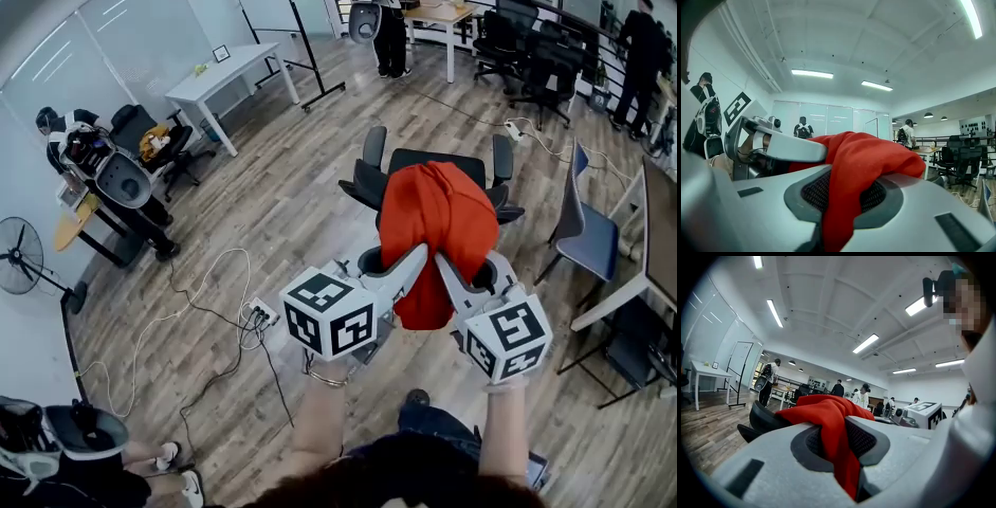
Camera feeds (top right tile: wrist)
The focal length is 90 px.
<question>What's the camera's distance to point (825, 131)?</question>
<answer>366.5 centimetres</answer>
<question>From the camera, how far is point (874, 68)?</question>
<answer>298.5 centimetres</answer>
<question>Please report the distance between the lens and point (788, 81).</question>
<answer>344.7 centimetres</answer>
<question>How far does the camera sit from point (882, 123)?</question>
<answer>429.7 centimetres</answer>
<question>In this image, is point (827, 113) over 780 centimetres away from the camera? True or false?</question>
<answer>False</answer>
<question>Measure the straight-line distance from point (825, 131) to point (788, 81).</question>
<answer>283.1 centimetres</answer>
